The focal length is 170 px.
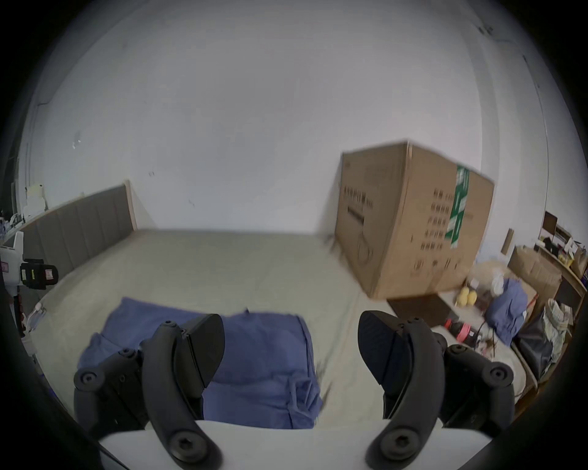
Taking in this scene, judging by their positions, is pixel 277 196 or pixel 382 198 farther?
pixel 277 196

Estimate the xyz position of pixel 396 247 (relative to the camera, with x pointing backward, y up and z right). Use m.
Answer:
(-0.461, -0.035, 0.304)

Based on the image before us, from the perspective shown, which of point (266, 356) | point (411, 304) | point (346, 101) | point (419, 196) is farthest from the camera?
point (346, 101)

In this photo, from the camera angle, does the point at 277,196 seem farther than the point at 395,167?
Yes

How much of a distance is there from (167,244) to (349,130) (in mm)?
1225

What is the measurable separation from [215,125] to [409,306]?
4.227ft

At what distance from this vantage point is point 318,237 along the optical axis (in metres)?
1.029

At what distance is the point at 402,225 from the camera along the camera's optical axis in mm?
434

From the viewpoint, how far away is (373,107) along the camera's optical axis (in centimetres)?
79.0

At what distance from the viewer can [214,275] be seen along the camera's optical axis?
0.612 metres

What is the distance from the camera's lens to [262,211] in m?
1.034

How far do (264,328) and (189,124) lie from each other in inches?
45.39

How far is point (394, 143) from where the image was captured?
404 mm

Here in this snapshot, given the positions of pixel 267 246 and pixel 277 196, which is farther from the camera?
pixel 277 196

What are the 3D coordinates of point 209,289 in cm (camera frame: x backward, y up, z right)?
(-53.4, -18.5, -29.1)

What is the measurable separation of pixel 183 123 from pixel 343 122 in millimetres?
976

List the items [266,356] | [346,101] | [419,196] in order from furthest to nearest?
[346,101] → [419,196] → [266,356]

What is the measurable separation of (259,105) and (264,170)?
0.394 metres

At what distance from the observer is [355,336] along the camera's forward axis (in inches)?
15.64

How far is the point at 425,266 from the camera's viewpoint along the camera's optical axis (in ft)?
1.597

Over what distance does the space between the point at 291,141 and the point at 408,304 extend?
3.144ft

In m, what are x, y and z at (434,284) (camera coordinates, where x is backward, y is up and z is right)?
(-0.522, -0.194, 0.553)

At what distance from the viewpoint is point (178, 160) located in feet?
2.904
